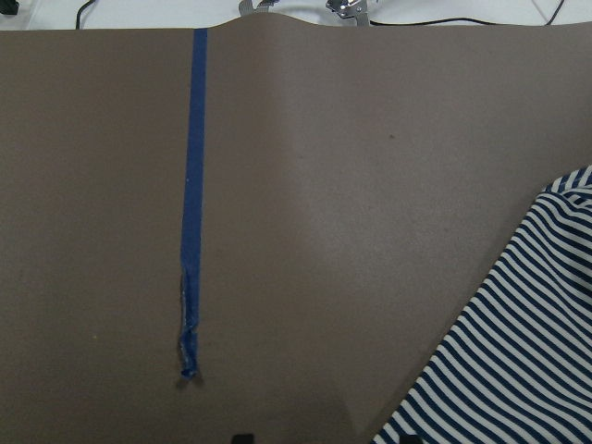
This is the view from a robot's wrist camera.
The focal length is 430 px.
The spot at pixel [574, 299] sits 8.5 in from the camera.
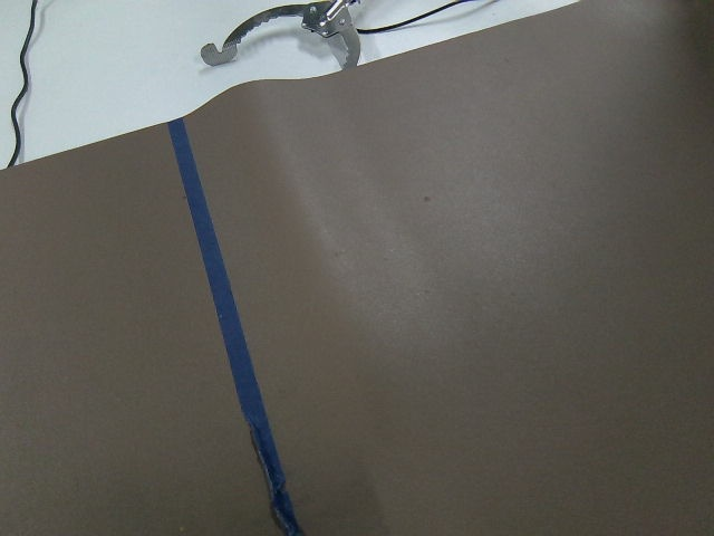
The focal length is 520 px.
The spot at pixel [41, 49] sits 20.9 in from the camera.
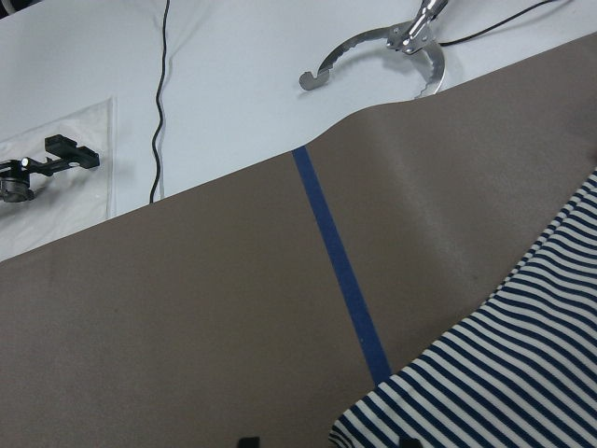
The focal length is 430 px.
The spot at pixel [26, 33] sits 29.4 in from the camera.
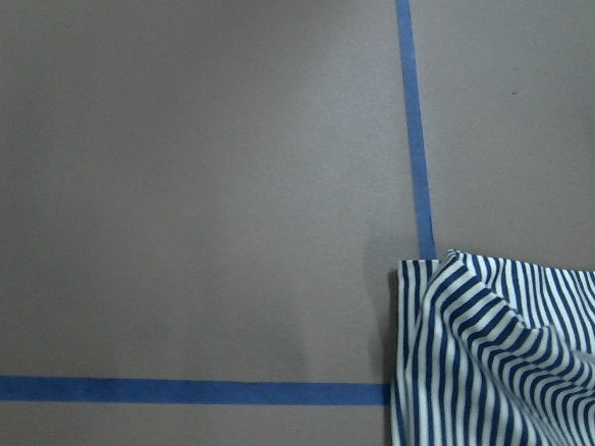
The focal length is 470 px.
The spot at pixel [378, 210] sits 10.3 in from the camera.
